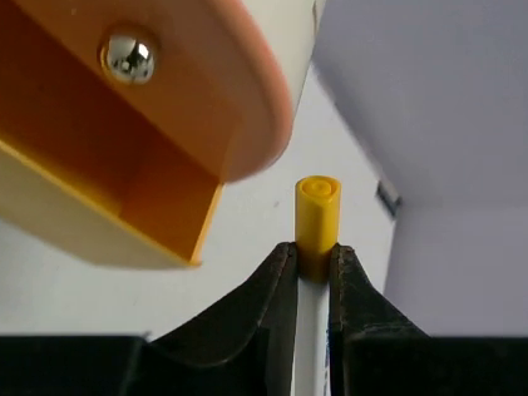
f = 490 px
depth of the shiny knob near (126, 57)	0.180 m.
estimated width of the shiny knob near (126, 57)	0.019 m.
